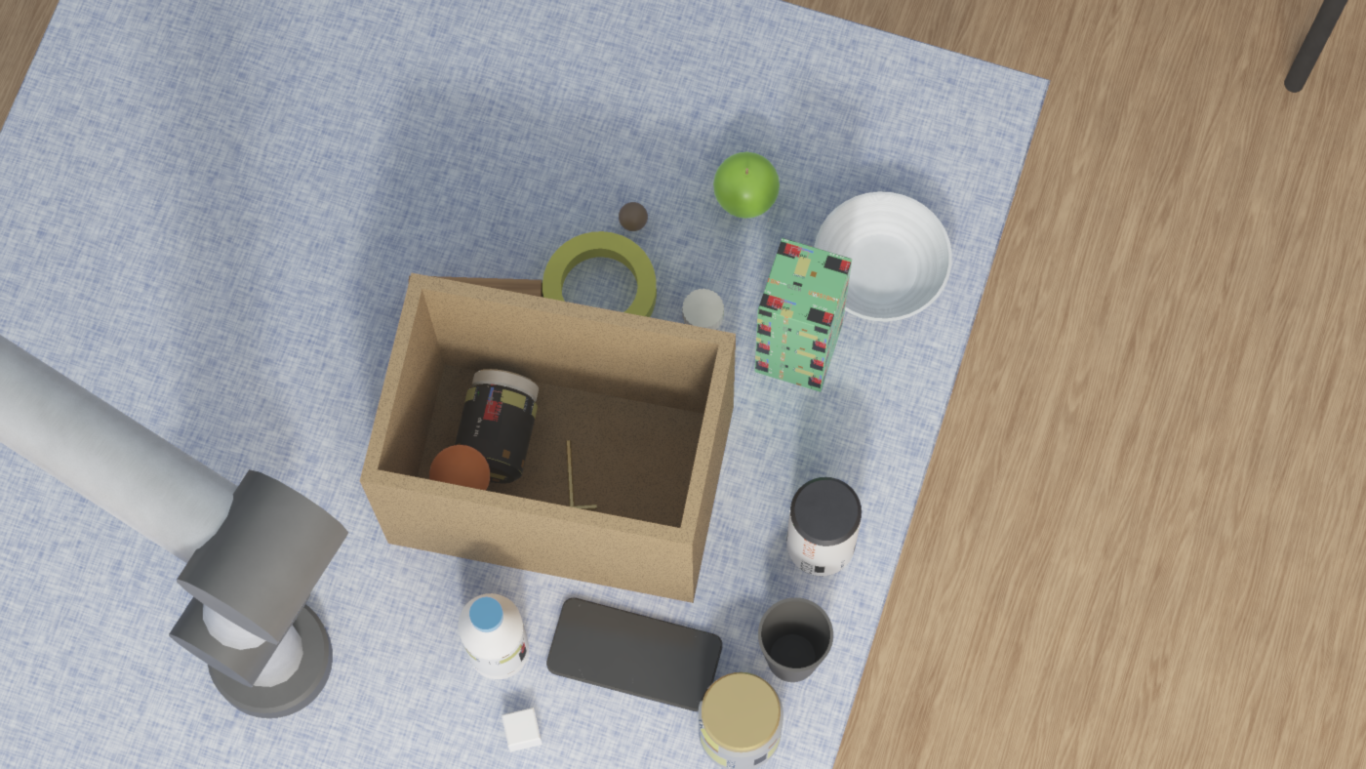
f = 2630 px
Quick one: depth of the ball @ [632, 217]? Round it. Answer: about 2.6 m
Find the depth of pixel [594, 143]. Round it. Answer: about 2.7 m
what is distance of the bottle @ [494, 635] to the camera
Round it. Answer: about 2.4 m
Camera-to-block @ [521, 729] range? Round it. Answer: about 2.5 m
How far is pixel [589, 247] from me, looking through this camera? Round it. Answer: about 2.6 m
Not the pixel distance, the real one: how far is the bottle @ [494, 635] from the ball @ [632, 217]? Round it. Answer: about 0.5 m
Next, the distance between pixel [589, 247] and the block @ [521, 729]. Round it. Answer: about 0.5 m
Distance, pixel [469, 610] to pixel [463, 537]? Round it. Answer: about 0.1 m
